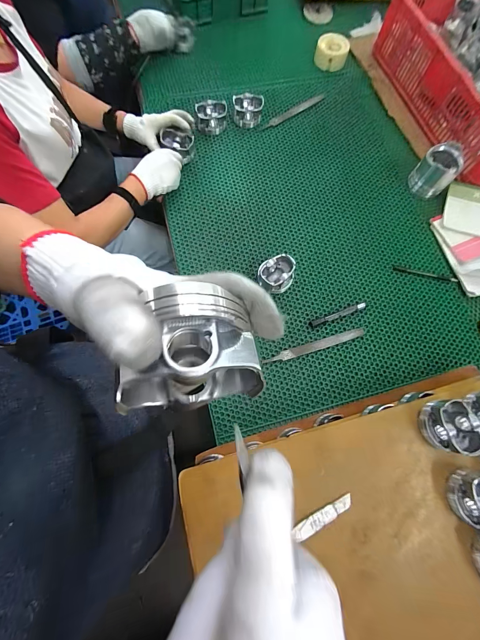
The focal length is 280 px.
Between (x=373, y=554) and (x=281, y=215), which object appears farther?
(x=281, y=215)

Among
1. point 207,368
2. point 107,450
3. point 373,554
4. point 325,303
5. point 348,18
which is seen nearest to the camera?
point 207,368

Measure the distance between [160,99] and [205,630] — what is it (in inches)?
41.12

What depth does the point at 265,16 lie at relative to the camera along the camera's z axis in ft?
2.975

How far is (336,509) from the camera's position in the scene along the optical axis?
42.6 centimetres

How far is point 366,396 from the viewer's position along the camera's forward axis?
586 mm

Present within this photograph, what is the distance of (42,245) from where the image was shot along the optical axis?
0.181 m

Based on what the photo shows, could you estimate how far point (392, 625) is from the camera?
15.84 inches

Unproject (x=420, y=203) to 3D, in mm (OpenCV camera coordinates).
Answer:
(472, -306, 728)

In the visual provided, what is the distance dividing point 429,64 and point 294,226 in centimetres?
58.7

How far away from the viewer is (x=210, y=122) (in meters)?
0.736

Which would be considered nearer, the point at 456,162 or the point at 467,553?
the point at 467,553

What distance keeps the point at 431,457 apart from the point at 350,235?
505 millimetres

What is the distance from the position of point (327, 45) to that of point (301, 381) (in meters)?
0.983

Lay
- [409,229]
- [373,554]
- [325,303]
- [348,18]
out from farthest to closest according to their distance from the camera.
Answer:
1. [348,18]
2. [409,229]
3. [325,303]
4. [373,554]

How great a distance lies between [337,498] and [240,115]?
2.966 ft

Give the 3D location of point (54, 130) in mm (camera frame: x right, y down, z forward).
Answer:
(-352, -359, 526)

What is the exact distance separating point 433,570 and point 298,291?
524mm

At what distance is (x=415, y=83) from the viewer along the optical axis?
791 millimetres

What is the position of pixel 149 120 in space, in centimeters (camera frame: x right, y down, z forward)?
(-22.2, -48.8, 68.0)

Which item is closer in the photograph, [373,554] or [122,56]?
[373,554]

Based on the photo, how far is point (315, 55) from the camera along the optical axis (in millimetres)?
847

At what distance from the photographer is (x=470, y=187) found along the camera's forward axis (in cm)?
70.8
